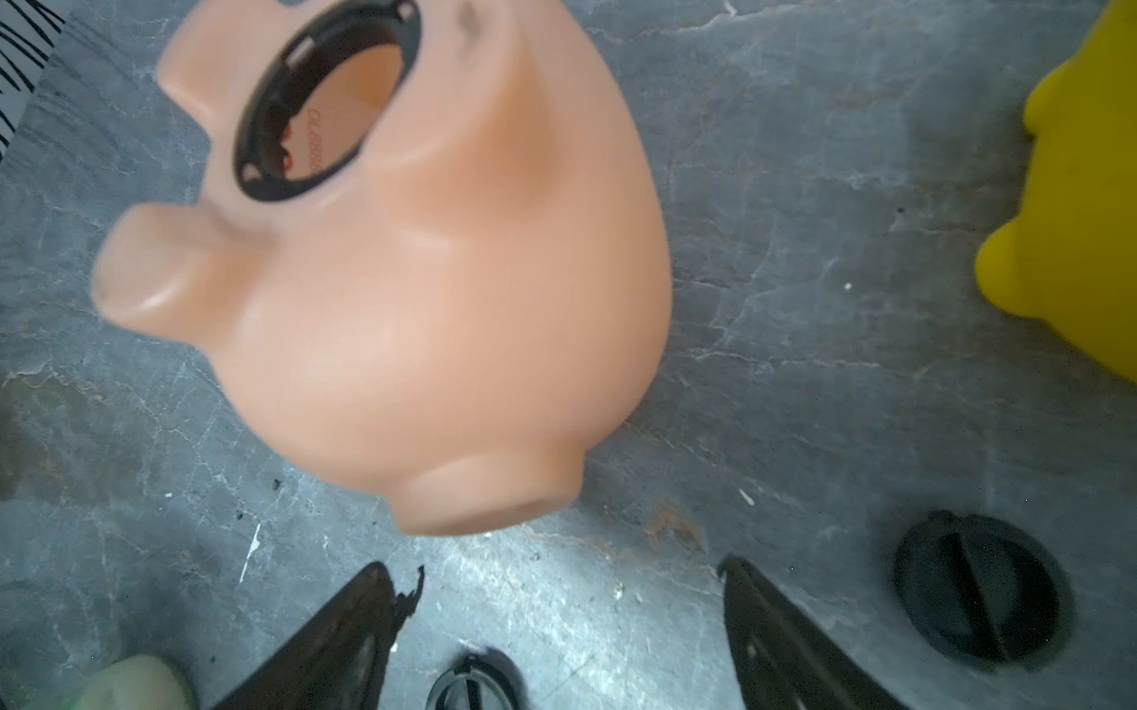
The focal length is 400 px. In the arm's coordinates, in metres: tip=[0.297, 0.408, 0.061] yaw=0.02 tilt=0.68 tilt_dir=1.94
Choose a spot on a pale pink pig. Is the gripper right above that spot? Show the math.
Pale pink pig: at (394, 277)
Where the gripper would land: (594, 530)
Gap right in the image: about -0.014 m
Gap up in the image: about 0.055 m
Image right, in the arm's axes = (cos(yaw), sin(yaw)) = (cos(0.02), sin(0.02)) = (1.000, 0.020)
Image up, in the arm's axes = (-sin(yaw), cos(yaw)) = (-0.020, 1.000)
Move = gap right * image right + gap up * image up = -0.014 * (1.000, 0.020) + 0.055 * (-0.020, 1.000) = (-0.015, 0.055) m
Target = tip + move = (0.297, 0.408) + (-0.015, 0.055) = (0.282, 0.463) m
Distance to move = sqrt((-0.015)^2 + 0.055^2) = 0.057 m
Lined up (within 0.02 m)? 0.057 >= 0.02, so no
